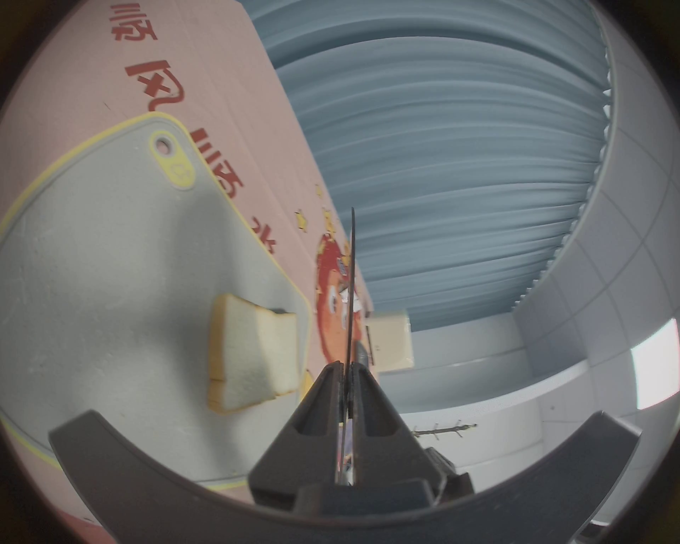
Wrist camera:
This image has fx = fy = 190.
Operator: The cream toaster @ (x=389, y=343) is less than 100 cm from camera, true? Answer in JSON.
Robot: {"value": true}
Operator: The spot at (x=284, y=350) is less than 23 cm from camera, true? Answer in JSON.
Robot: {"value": true}
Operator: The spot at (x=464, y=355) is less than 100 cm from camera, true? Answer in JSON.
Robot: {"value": false}
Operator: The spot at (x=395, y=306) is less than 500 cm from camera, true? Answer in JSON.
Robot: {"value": true}
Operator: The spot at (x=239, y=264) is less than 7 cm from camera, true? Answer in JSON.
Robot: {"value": false}
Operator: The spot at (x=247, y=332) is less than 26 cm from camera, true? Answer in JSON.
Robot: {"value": true}
